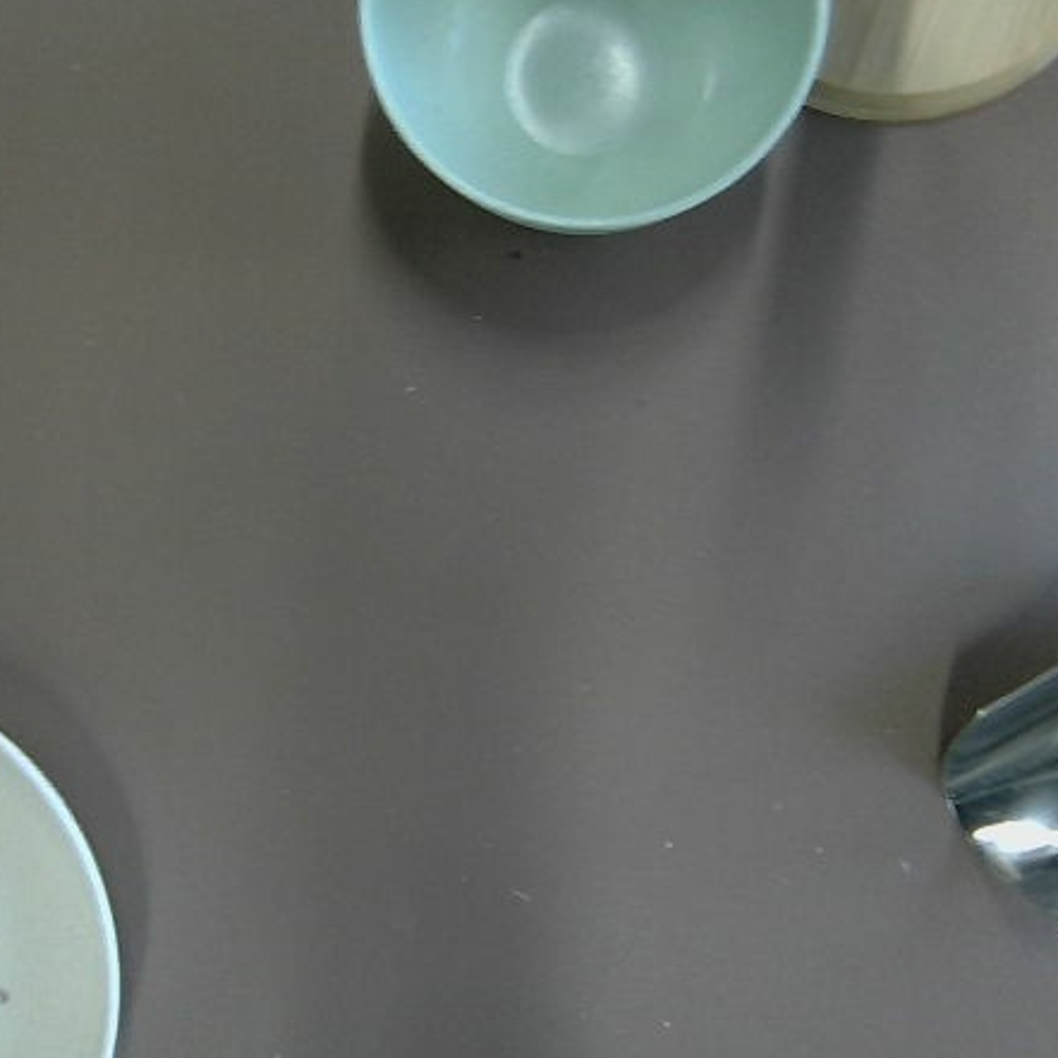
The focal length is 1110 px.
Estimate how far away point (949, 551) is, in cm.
35.9
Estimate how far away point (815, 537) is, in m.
0.363
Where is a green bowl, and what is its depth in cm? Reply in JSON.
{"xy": [587, 65], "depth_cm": 37.1}
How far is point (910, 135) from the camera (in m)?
0.367
